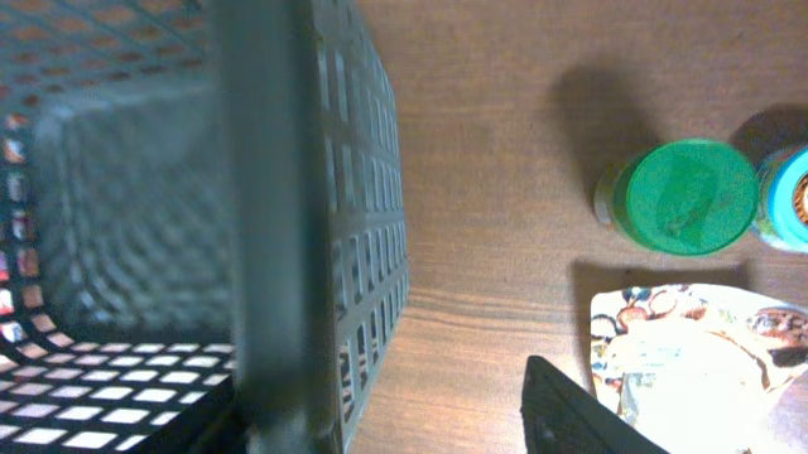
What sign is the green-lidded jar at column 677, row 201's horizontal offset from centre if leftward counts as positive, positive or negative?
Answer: negative
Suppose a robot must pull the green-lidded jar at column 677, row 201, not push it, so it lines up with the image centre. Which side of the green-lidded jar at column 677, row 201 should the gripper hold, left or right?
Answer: left
